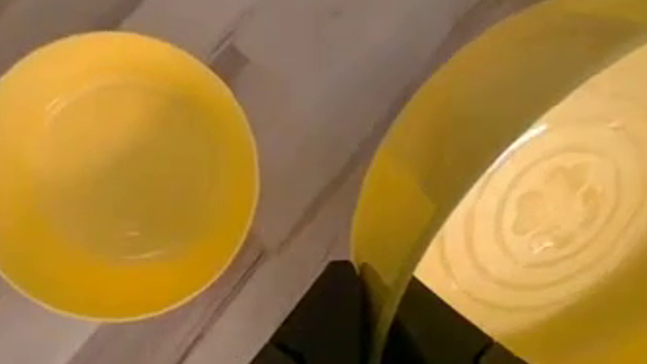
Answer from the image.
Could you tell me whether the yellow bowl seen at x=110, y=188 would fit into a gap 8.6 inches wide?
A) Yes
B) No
A
